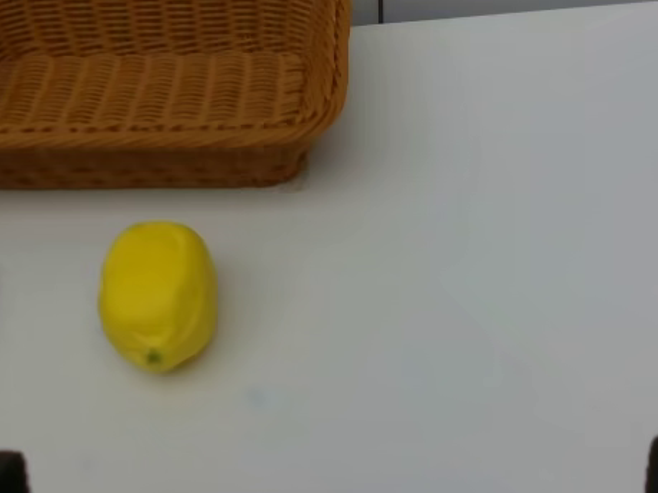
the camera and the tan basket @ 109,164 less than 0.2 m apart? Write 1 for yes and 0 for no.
0
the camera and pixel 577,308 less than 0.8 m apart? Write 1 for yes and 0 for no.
1
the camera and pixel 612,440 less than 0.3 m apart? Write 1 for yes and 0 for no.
0
